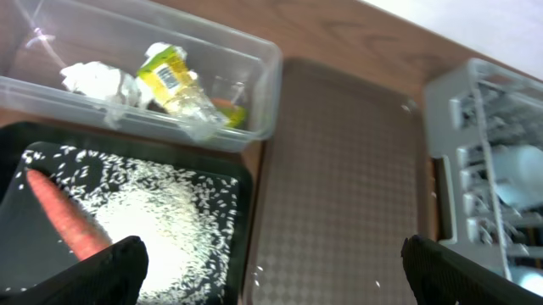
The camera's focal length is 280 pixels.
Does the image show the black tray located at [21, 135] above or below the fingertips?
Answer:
above
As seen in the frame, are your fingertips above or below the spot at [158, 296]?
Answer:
above
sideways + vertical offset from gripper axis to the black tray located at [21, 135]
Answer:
284 mm left and 45 mm down
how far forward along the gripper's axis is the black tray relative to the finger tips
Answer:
213 mm
